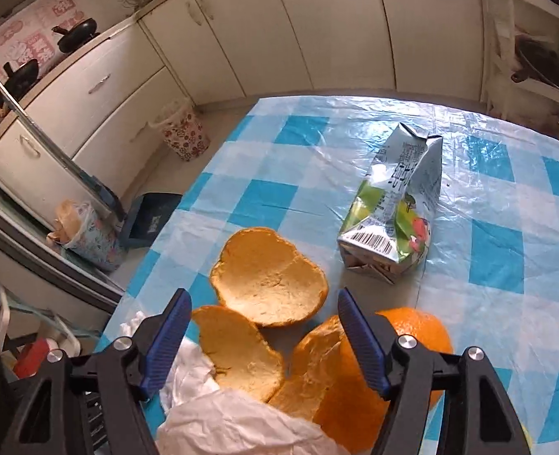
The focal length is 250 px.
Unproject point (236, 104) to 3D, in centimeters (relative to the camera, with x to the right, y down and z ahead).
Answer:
(-22.3, -65.1, 122.2)

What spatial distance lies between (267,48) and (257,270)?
3.427ft

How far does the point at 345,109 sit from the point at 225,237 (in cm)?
21.0

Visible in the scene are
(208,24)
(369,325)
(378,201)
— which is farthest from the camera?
(208,24)

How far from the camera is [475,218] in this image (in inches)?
6.40

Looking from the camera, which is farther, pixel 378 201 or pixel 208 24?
pixel 208 24

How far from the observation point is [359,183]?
0.716 ft

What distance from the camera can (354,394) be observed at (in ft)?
0.311

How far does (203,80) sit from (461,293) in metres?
1.377

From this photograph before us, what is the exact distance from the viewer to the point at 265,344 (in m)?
0.155

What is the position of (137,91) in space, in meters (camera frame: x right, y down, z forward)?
(-0.684, -0.666, 0.966)

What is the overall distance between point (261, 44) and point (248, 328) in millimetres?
1097

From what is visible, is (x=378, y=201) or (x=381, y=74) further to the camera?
(x=381, y=74)

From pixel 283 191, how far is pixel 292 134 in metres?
0.087

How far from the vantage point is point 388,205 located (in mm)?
155

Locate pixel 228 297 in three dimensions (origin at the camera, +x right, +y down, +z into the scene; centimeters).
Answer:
(-3.5, 4.8, 16.8)

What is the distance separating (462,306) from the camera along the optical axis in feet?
0.444

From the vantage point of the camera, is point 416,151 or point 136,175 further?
point 136,175

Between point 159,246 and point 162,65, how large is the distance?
4.232 ft

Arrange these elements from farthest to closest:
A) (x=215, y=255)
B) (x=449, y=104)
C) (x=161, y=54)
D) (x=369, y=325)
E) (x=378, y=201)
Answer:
(x=161, y=54)
(x=449, y=104)
(x=215, y=255)
(x=378, y=201)
(x=369, y=325)

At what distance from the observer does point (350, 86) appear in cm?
90.5

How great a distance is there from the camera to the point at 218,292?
169mm

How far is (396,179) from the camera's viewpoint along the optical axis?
6.41 inches
